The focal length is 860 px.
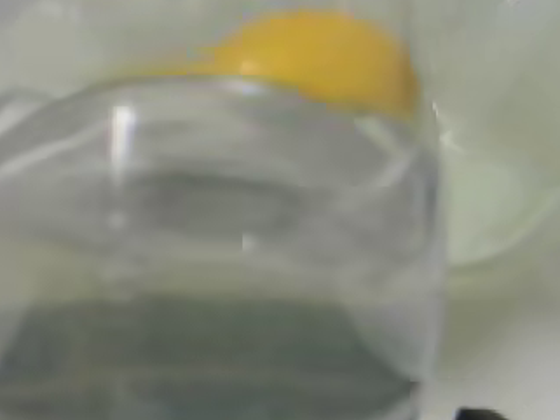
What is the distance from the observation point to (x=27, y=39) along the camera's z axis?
1.132ft

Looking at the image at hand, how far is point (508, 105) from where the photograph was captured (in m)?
0.314

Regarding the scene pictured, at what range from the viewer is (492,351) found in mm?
232

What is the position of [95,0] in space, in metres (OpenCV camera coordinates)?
(-0.076, -0.086, 0.351)

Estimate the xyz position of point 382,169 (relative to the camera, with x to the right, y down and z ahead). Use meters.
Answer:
(0.035, -0.014, 0.298)

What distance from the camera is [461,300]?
247 mm

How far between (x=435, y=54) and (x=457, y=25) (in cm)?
1.3

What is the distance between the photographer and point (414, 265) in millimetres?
259

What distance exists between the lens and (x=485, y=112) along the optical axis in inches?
12.52

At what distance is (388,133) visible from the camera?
313 mm

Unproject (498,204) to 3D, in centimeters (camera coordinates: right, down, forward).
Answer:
(6.8, -0.1, 27.9)

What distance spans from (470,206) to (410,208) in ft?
0.060

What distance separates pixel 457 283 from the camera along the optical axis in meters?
0.244

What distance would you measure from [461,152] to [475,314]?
0.083 metres

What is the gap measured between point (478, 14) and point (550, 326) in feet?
0.436

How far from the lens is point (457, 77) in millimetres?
327

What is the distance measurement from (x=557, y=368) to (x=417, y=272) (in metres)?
0.047
